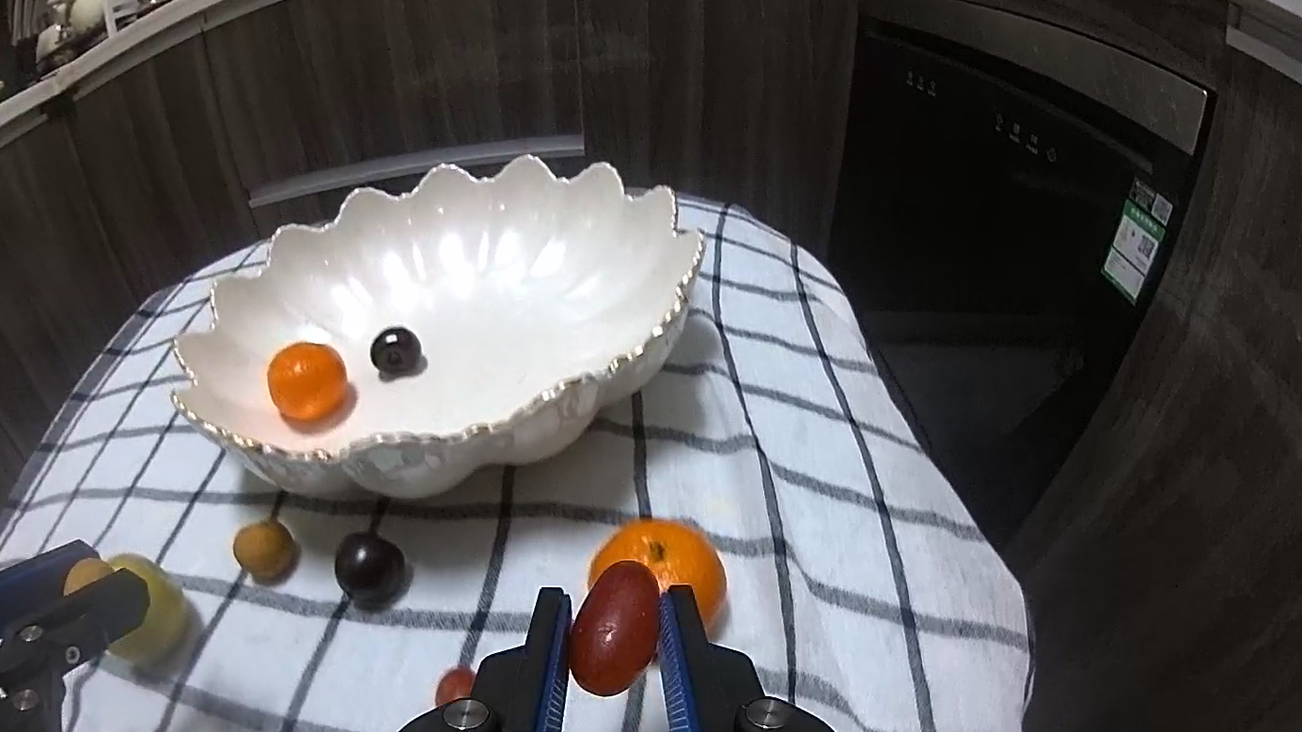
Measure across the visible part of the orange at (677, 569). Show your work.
Physical size ≈ 4.4 cm
Opposite edges: (603, 544), (727, 587)
Size in the image = sqrt((727 - 603)^2 + (587 - 544)^2) = 131 px
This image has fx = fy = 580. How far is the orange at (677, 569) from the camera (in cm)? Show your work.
Depth = focal length * physical size / size in the image = 580 * 4.4 / 131 = 19.5 cm
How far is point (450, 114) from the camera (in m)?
0.736
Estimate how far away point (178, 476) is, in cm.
26.2
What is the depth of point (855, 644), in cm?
18.2
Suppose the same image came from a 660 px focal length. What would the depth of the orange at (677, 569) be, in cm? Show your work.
Depth = focal length * physical size / size in the image = 660 * 4.4 / 131 = 22.2 cm
